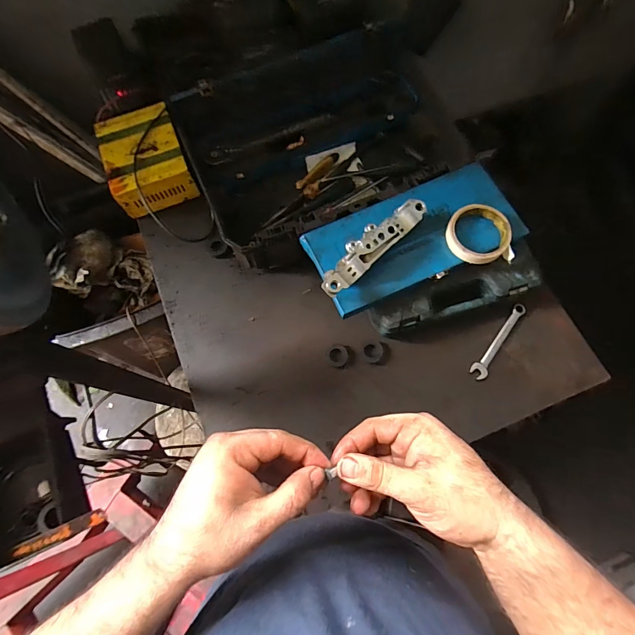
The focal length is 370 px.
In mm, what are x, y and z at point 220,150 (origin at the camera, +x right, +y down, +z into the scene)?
(-180, -310, 684)

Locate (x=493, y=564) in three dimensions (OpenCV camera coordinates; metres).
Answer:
(0.125, 0.176, 0.262)

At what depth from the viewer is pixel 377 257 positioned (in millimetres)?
522

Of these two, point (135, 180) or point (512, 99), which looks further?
point (512, 99)

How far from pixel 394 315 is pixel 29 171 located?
97.5 cm

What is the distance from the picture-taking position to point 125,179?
0.63m

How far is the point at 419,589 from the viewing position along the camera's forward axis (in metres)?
0.29

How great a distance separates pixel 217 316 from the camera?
0.64m

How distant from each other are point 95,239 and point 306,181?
718 millimetres

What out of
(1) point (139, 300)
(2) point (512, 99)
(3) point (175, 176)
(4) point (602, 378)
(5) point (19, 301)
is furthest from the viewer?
(2) point (512, 99)

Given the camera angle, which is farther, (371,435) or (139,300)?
(139,300)

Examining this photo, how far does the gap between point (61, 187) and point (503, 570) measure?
1.22m

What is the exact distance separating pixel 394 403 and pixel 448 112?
1.04 metres

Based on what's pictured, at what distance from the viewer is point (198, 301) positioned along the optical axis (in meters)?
0.65

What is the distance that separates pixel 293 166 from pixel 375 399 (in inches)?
18.25

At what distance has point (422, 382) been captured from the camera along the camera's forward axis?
623 millimetres

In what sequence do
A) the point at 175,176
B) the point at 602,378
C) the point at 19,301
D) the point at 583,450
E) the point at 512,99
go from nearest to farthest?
the point at 19,301 < the point at 602,378 < the point at 175,176 < the point at 512,99 < the point at 583,450

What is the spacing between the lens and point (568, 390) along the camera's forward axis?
0.58 meters

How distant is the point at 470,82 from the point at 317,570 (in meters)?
1.35

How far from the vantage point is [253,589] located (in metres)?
0.28

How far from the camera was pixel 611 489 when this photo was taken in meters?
1.42

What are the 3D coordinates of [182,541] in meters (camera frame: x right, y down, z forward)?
(-0.086, 0.144, 0.235)
